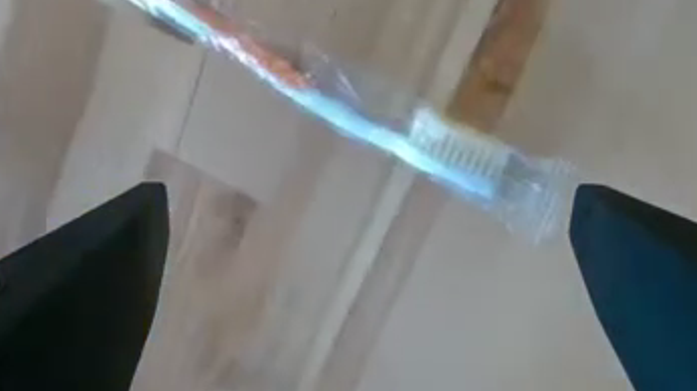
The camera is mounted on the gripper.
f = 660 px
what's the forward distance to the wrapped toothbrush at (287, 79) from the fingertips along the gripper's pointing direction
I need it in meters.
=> around 0.112 meters
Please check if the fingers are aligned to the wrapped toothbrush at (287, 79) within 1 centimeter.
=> nope
